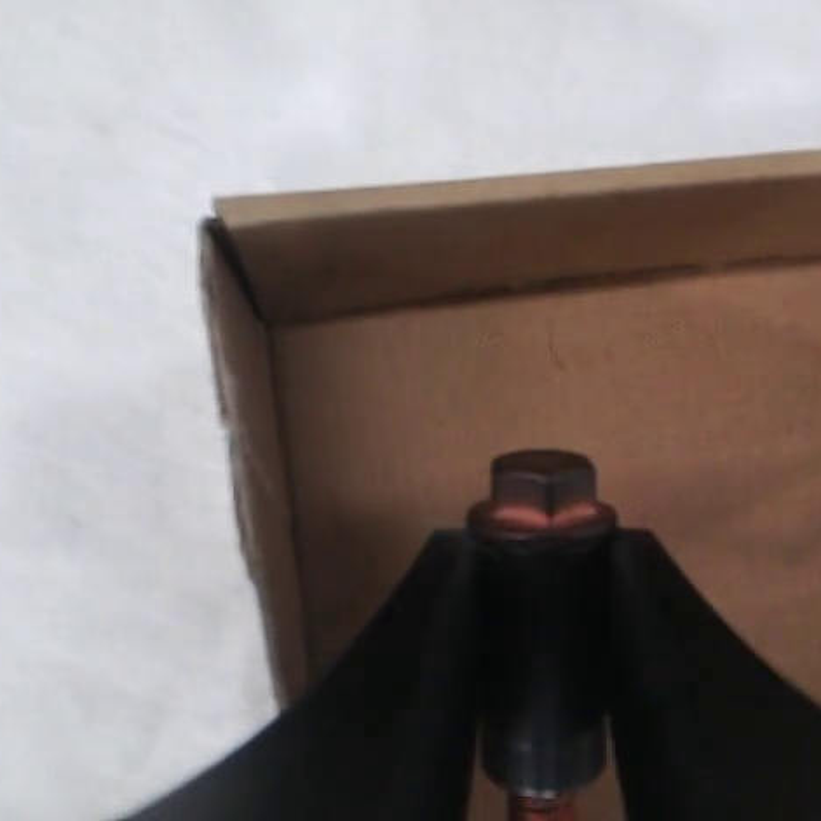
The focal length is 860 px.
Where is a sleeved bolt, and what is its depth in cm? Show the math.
Location: (542, 666)
Edges: (485, 635), (607, 635)
Size in the image = 607 − 485 = 122 px
True size ≈ 1.5 cm
Depth = focal length × true size ÷ size in the image = 860 × 1.5 ÷ 122 = 10.6 cm
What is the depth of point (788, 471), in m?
0.18
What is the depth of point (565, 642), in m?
0.10
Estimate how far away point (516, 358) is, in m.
0.17
